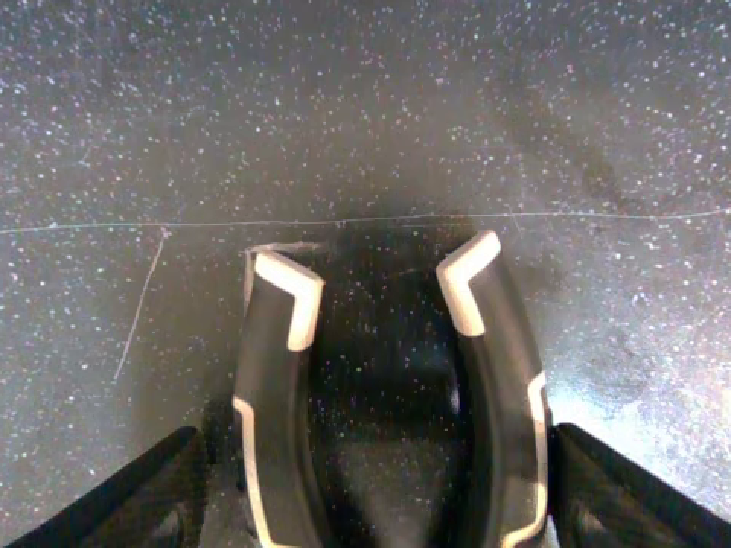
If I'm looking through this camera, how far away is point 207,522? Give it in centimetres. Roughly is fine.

Somewhere near 9 cm.

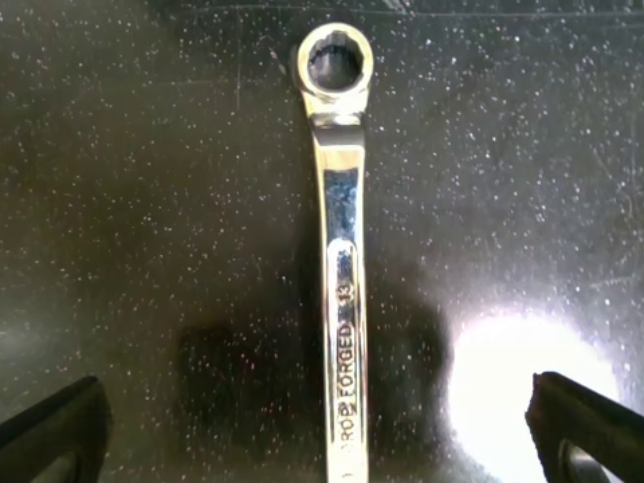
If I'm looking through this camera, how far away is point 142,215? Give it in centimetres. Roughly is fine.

Somewhere near 13 cm.

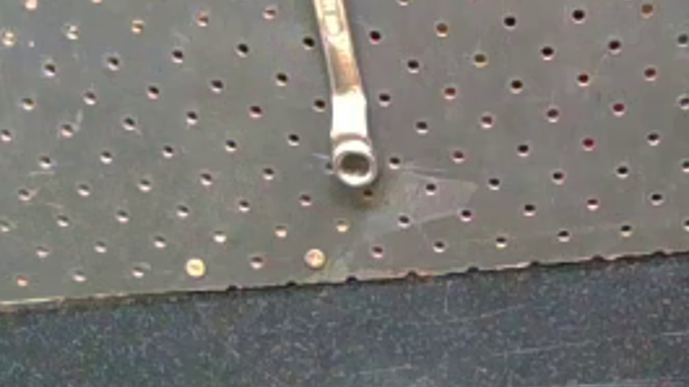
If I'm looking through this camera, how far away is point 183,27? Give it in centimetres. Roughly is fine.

Somewhere near 34 cm.

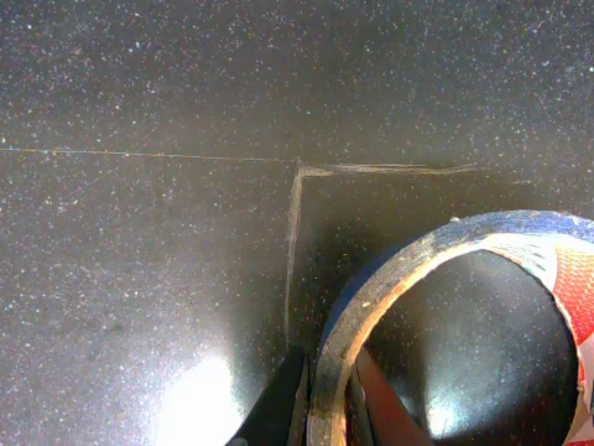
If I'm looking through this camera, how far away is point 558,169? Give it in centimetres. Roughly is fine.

Somewhere near 13 cm.

